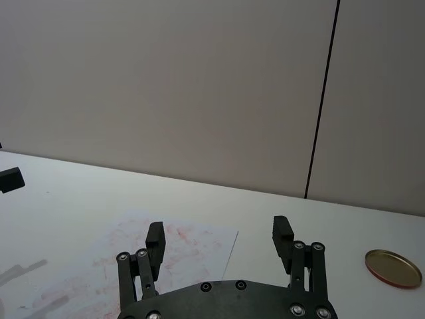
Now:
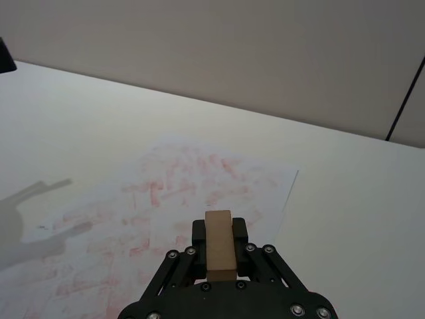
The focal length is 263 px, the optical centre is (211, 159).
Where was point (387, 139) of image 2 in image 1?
[305, 197]
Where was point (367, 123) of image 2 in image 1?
[289, 187]
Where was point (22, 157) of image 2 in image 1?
out of view
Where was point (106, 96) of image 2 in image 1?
[72, 178]
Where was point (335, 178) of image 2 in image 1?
[266, 234]
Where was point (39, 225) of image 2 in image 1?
[19, 306]
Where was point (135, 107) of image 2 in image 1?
[99, 186]
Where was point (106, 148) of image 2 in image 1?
[76, 227]
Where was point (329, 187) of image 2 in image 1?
[261, 242]
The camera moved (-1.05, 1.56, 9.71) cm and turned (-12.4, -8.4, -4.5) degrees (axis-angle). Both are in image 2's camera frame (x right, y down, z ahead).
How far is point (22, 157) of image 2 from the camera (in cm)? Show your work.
Match in image 1: out of view, so can't triangulate
Depth ≈ 35.1 cm
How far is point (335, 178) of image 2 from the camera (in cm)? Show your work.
Match in image 1: (266, 234)
Lens distortion: small
Without the rotation = (266, 234) rotated by (12.4, 8.4, 4.5) degrees = (301, 182)
Shift in x = 301 - 335 = -34 px
Pixels from centre = 301 - 211 = 90 px
Depth = (focal length · move right - pixels from centre · move ahead) / shift = (263 · (-1.05) - 90 · 9.71) / (-34) = (-276.15 - 873.9) / (-34) = -1150.05 / (-34) = 33.8 cm
